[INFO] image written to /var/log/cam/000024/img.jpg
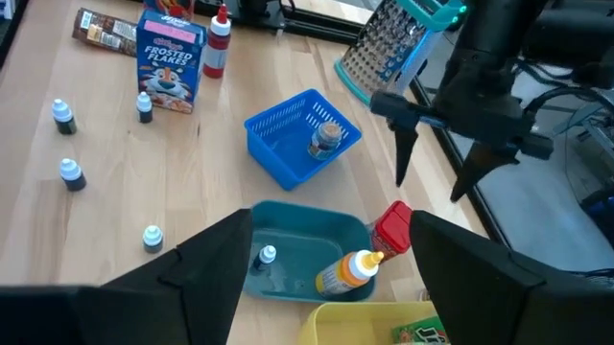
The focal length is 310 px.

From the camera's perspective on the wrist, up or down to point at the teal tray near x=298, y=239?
down

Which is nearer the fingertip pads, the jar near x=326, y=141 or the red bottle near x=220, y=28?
the jar

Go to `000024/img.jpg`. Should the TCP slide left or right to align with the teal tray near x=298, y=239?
left

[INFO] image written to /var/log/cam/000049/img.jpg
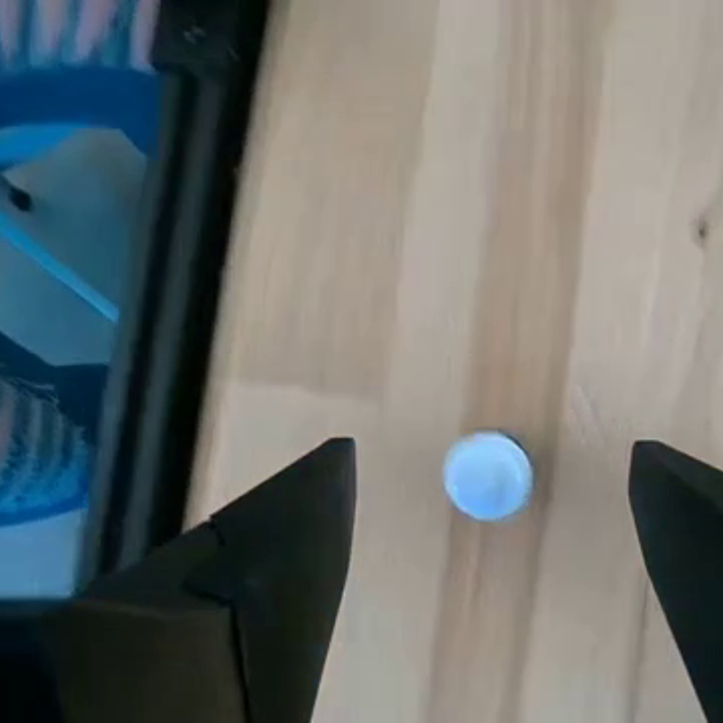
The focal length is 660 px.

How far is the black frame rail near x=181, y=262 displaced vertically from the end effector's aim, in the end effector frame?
up 1.8 centimetres

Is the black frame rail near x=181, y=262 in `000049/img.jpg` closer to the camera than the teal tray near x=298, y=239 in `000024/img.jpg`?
yes

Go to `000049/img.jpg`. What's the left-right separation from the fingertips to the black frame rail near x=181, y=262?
left 8.1 centimetres

